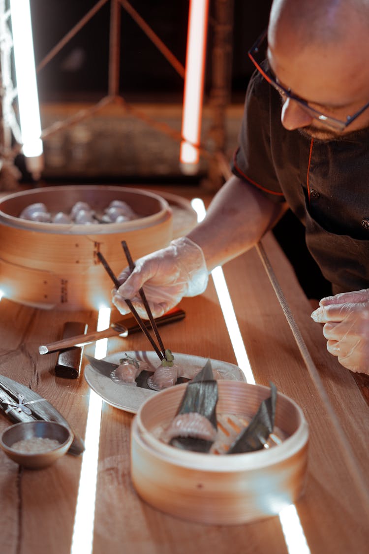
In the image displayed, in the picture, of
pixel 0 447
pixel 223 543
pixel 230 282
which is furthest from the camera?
pixel 230 282

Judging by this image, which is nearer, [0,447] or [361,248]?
[0,447]

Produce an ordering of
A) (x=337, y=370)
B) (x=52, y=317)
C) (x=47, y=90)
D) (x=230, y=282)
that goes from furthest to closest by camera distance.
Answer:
(x=47, y=90)
(x=230, y=282)
(x=52, y=317)
(x=337, y=370)

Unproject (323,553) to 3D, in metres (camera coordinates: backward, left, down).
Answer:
(-0.97, -0.22, 0.44)

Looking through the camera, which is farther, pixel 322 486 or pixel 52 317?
pixel 52 317

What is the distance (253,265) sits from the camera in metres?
2.40

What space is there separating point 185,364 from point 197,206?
5.93ft

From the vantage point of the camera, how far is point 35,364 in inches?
61.9

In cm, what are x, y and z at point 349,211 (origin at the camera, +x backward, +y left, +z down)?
(-171, -47, -19)

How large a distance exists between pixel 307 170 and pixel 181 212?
0.90m

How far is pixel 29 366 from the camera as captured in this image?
1.56 metres

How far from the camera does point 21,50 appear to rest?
292cm

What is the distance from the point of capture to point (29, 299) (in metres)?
1.97

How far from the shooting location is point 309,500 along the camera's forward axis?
1.08 metres

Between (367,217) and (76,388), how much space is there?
2.95 feet

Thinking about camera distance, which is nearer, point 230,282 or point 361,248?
point 361,248

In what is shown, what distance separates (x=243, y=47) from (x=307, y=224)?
4.42m

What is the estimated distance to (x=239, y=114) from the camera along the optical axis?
600 cm

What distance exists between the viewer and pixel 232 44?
19.0 ft

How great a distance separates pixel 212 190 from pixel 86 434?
103 inches

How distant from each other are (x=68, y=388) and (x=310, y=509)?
0.65 metres

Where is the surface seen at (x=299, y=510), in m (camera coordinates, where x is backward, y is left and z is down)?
(-1.05, -0.20, 0.41)

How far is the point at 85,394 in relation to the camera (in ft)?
4.69
